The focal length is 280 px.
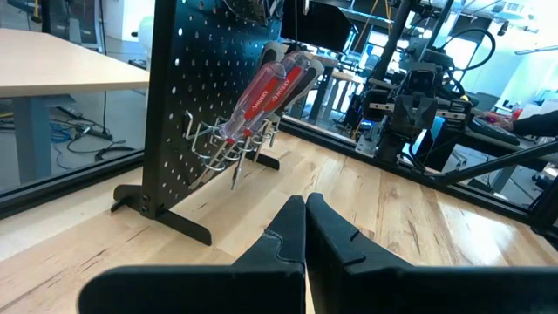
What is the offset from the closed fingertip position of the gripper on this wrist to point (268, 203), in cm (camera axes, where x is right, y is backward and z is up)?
(-3.0, -31.9, -4.7)

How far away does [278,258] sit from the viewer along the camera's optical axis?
6.0 centimetres

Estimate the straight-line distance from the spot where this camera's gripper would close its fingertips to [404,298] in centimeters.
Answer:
7.2

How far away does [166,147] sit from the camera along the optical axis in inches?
11.78

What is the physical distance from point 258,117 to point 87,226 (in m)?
0.21

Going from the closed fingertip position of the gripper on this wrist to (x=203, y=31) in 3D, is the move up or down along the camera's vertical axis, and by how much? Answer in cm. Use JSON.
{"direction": "up", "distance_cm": 14.7}

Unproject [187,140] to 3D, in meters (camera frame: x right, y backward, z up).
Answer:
(-0.109, -0.327, 0.022)

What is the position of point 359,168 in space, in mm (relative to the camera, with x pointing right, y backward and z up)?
(189, -679, -22)

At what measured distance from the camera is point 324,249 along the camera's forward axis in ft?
0.25

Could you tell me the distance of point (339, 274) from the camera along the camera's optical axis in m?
0.07

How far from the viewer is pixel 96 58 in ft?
4.22

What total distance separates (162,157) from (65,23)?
4.19 meters

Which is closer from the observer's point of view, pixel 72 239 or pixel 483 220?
pixel 72 239

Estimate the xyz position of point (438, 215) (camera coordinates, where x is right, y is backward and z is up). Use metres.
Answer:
(0.313, -0.556, -0.111)

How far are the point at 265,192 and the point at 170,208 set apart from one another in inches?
6.19

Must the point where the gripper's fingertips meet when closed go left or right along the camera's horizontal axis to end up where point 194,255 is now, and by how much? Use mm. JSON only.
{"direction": "left", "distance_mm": 99}

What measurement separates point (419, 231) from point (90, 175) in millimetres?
509

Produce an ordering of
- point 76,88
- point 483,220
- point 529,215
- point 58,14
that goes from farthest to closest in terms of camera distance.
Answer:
point 58,14
point 76,88
point 529,215
point 483,220

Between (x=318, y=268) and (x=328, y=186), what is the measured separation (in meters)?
0.46

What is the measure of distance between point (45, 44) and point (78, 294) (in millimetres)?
1527

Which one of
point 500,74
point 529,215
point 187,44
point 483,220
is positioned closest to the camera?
point 187,44

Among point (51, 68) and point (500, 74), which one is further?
point (500, 74)

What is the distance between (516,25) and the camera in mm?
3500

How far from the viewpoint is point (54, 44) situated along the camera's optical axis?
4.308ft

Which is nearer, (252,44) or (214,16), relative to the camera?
(214,16)

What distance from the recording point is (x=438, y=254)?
0.43 metres

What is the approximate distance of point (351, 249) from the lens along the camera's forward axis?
65 millimetres
